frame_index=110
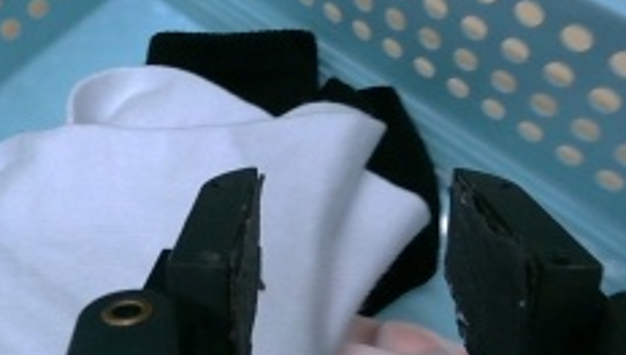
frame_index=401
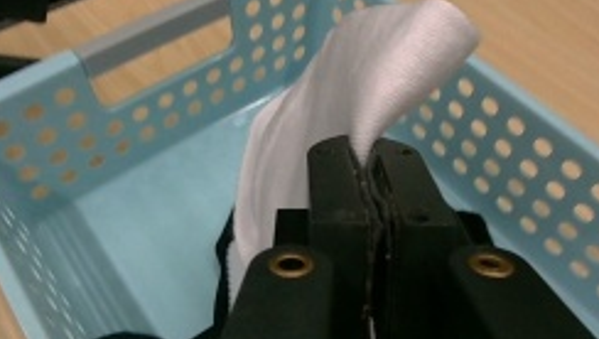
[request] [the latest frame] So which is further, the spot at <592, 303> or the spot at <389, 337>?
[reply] That would be the spot at <592, 303>.
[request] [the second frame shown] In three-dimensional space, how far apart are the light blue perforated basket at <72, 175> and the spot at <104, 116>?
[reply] Approximately 37 mm.
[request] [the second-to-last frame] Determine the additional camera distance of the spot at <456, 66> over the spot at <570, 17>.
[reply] Roughly 44 mm farther from the camera.
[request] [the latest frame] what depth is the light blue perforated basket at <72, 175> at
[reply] Maybe 273 mm.
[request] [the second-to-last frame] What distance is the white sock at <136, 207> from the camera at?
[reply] Its depth is about 176 mm.
